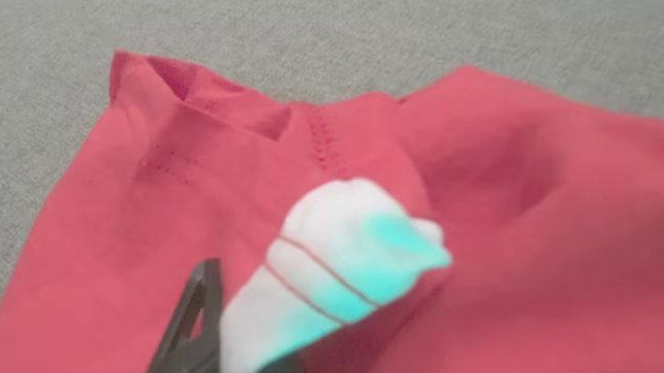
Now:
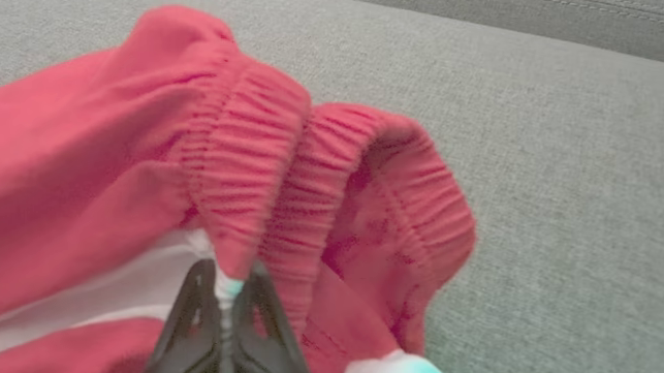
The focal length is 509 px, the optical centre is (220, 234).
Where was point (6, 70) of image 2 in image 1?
[221, 67]
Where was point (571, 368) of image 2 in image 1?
out of view
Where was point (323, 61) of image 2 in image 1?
out of view
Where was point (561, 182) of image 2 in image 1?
out of view
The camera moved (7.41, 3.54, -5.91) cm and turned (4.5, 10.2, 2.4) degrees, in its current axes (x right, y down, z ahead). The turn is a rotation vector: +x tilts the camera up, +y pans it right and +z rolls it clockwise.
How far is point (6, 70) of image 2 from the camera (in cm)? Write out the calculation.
Match in image 1: (221, 67)
Lens distortion: small
Without the rotation = (221, 67) rotated by (-4.5, -10.2, -2.4) degrees = (124, 110)
Disparity in x = 124 − 6 = 118 px
Pixels from centre = 124 − 220 = -96 px
Depth = (focal length × move right − pixels from centre × move ahead) / disparity = (509 × 7.41 − (-96) × (-5.91)) / 118 = (3771.69 − 567.36) / 118 = 3204.33 / 118 = 27.2 cm
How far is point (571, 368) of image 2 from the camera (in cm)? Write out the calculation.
Match in image 1: out of view, so can't triangulate
Depth by eye ≈ 13.8 cm
